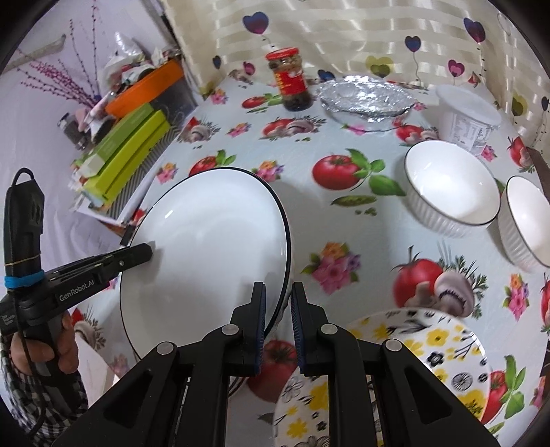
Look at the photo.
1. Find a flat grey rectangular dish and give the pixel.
No flat grey rectangular dish in this image
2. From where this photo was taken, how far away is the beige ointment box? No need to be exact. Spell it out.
Not in frame
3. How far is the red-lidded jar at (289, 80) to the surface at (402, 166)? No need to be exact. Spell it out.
Two hundred sixty-one millimetres
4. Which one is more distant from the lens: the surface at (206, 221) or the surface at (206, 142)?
The surface at (206, 142)
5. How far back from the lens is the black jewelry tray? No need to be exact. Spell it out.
Not in view
